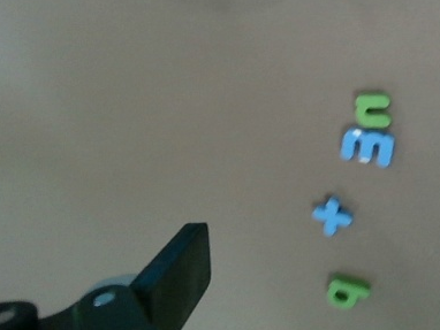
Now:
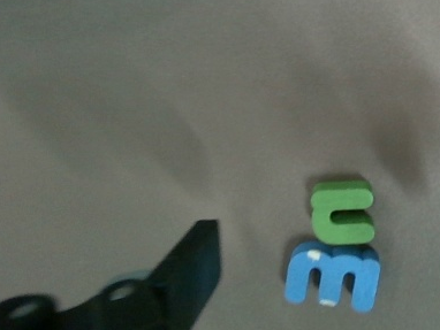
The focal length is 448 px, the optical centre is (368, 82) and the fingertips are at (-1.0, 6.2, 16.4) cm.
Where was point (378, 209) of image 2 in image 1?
[393, 109]
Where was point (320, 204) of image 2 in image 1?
[360, 104]
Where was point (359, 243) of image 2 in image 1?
[382, 127]
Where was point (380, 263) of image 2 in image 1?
[394, 138]
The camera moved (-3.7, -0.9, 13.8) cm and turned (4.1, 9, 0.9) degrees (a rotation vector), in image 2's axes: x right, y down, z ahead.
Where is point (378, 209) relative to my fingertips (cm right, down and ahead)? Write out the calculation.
Same point in image 1: (393, 109)
Lens distortion: small
Without the rotation = (393, 109) rotated by (-4.1, -9, -0.9) degrees = (323, 142)
Parallax in y = 142 − 209 = -67 px
Pixels from centre = 142 − 82 = 60 px
Depth = (focal length × move down − pixels from centre × move ahead) ÷ parallax = (448 × (-0.9) − 60 × 13.8) ÷ (-67) = (-403.2 − 828) ÷ (-67) = -1231.2 ÷ (-67) = 18.4 cm
Right of the camera = (x − centre x) × depth ÷ focal length = (378 − 368) × 18.4 ÷ 448 = 0.4 cm
Down from the camera = (y − centre y) × depth ÷ focal length = (209 − 82) × 18.4 ÷ 448 = 5.2 cm
Offset = (right, down, depth) − fingertips = (0.4, 5.2, 18.4) − (-1.0, 6.2, 16.4) = (1.4, -1.0, 2.0) cm
Between the fingers? no
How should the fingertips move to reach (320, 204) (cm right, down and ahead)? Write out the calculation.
Same point in image 1: (360, 104)
Lens distortion: small
Without the rotation = (360, 104) rotated by (-4.1, -9, -0.9) degrees = (289, 138)
Parallax in y = 138 − 204 = -66 px
Pixels from centre = 138 − 82 = 56 px
Depth = (focal length × move down − pixels from centre × move ahead) ÷ parallax = (448 × (-0.9) − 56 × 13.8) ÷ (-66) = (-403.2 − 772.8) ÷ (-66) = -1176 ÷ (-66) = 17.8 cm
Right of the camera = (x − centre x) × depth ÷ focal length = (320 − 368) × 17.8 ÷ 448 = -1.9 cm
Down from the camera = (y − centre y) × depth ÷ focal length = (204 − 82) × 17.8 ÷ 448 = 4.8 cm
Offset = (right, down, depth) − fingertips = (-1.9, 4.8, 17.8) − (-1.0, 6.2, 16.4) = (-0.9, -1.4, 1.4) cm
Between the fingers? no
